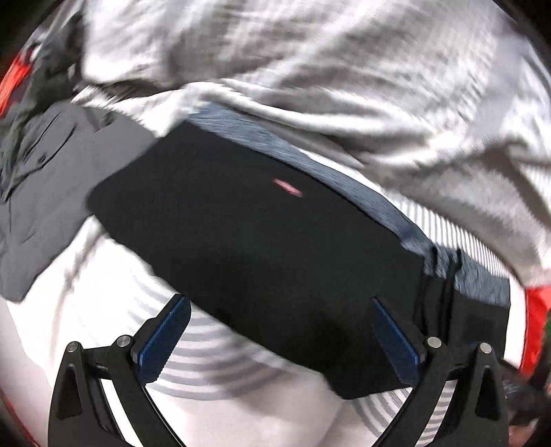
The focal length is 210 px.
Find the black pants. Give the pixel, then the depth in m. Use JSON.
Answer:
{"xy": [261, 240], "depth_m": 0.186}

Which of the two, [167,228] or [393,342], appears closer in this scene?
[393,342]

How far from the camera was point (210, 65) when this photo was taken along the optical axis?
0.230 m

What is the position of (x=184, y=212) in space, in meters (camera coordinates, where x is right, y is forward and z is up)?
(-0.083, 0.182, 0.019)

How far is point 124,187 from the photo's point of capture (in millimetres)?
182

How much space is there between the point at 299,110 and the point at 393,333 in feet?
0.832

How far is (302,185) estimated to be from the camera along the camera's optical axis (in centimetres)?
22.1

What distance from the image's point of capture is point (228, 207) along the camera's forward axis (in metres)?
0.192

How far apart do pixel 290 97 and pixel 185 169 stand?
0.489 feet

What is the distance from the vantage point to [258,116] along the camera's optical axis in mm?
246

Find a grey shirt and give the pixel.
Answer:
(37, 179)

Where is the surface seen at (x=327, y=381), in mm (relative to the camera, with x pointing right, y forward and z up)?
(50, 161, -142)

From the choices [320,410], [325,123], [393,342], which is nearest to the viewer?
[393,342]

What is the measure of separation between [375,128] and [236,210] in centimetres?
18.6

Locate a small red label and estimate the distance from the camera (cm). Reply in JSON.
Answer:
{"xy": [287, 187], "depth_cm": 21.6}

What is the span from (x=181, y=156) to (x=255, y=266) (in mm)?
144

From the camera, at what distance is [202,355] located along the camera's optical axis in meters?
0.149

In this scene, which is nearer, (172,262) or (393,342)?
(393,342)

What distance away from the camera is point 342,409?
0.155m

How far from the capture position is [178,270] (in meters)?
0.168
